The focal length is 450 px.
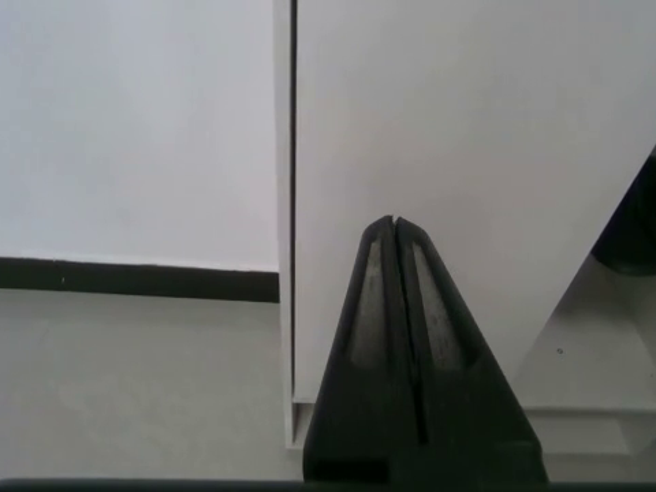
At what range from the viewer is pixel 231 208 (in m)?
0.622

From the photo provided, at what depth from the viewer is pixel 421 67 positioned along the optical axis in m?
0.229

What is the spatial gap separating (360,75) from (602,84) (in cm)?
13.2

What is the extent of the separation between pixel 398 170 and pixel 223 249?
0.450 meters

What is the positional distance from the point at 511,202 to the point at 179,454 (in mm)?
500

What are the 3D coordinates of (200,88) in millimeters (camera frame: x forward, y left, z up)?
(515, 142, 177)

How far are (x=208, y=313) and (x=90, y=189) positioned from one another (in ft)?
0.789

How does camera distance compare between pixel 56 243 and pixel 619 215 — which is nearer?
pixel 619 215

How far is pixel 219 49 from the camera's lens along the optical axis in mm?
486

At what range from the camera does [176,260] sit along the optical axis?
690mm

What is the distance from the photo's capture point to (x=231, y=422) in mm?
593

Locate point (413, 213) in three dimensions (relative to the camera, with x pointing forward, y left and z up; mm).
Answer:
(293, -57, 21)

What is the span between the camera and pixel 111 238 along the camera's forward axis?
0.670m

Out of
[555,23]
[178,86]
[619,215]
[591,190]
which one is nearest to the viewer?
[555,23]

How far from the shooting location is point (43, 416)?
594 mm

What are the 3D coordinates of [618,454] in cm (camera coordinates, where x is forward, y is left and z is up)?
(57.0, -39.1, -28.0)

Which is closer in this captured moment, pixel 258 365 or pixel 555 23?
pixel 555 23

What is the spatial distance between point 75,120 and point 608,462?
806 mm

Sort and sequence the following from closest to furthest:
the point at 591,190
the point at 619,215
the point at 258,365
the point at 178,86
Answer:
the point at 591,190, the point at 619,215, the point at 178,86, the point at 258,365

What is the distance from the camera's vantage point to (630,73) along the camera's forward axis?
0.752 ft

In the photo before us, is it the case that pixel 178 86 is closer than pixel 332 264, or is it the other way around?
pixel 332 264

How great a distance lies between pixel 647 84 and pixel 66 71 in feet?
1.802

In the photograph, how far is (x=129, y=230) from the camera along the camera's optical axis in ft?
2.161
